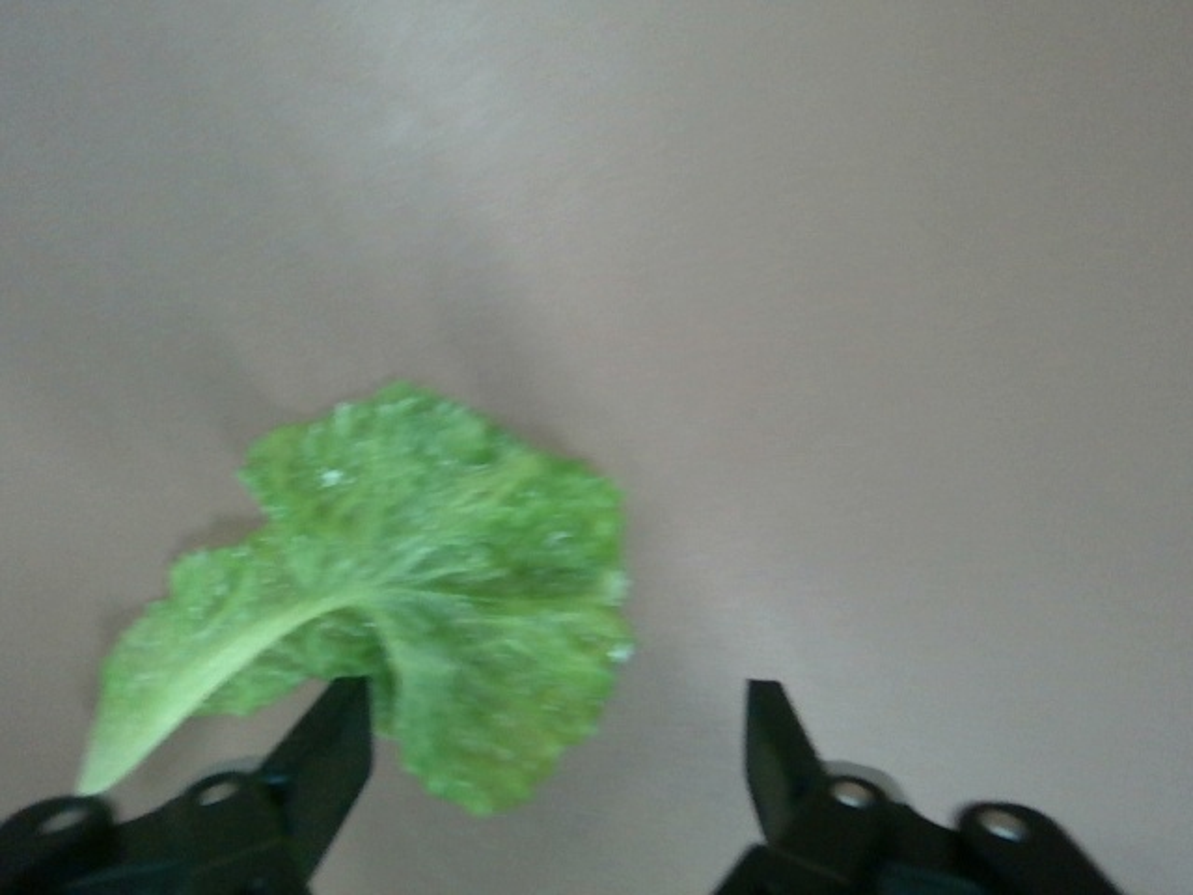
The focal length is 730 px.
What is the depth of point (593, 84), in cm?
22.2
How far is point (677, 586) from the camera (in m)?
0.245
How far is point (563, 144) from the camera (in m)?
0.223
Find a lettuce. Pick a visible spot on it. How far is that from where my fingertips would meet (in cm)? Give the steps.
Where the fingertips would meet: at (557, 728), depth ~ 16.4 cm
Lettuce: at (433, 558), depth ~ 22.0 cm
Ahead = object depth - fingertip depth = 22.0 - 16.4 = 5.6 cm
Right of the fingertips ~ -4.1 cm
Down from the fingertips ~ -3.1 cm
Total distance = sqrt(ahead**2 + right**2 + down**2) = sqrt(5.6**2 + (-4.1)**2 + (-3.1)**2) = 7.6 cm
